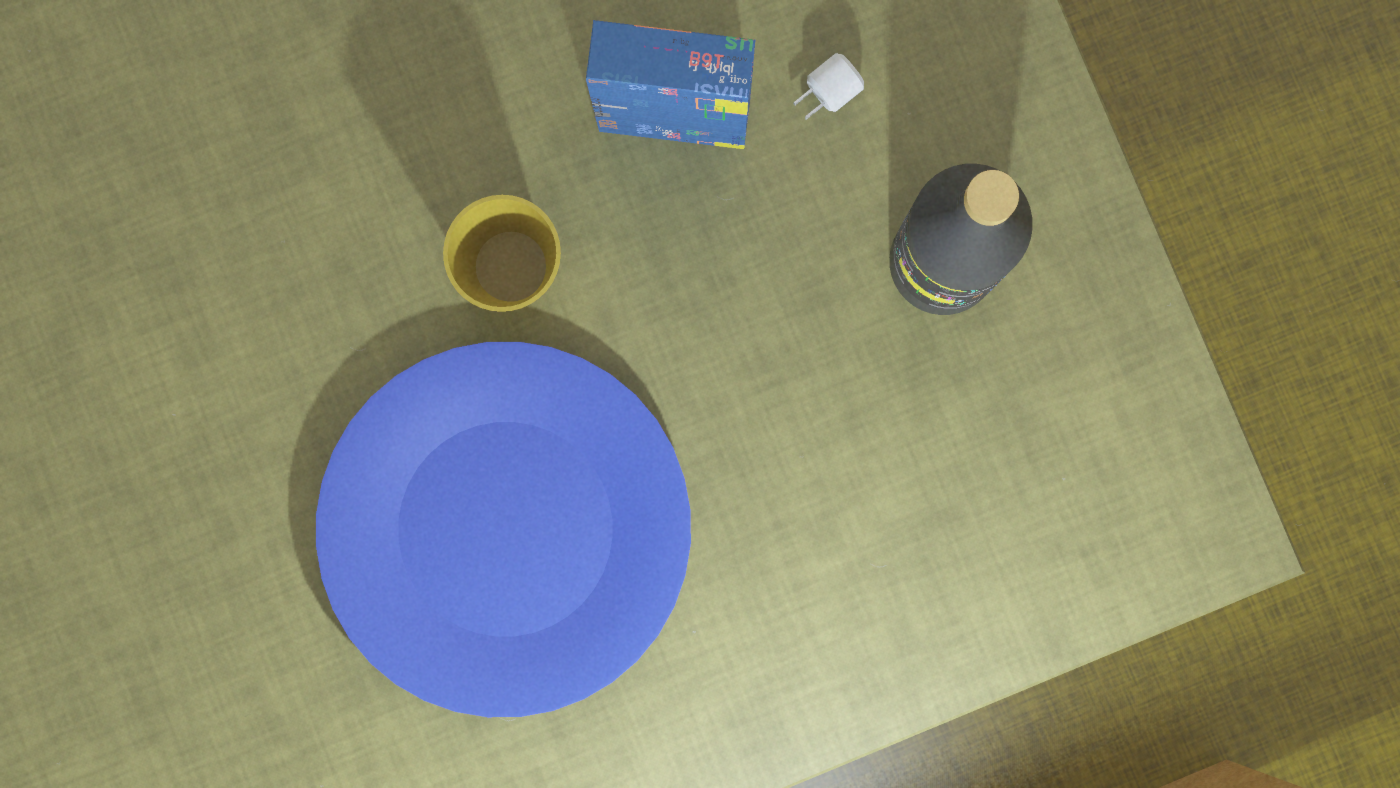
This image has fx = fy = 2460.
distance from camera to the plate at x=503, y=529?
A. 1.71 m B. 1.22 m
A. 1.71 m
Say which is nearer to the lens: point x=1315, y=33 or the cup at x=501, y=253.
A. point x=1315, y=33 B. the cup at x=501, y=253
B. the cup at x=501, y=253
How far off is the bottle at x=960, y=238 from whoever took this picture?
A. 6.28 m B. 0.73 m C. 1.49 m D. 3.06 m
C. 1.49 m
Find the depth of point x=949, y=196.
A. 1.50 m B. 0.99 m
A. 1.50 m
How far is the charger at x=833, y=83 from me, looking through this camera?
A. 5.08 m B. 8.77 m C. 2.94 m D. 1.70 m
D. 1.70 m
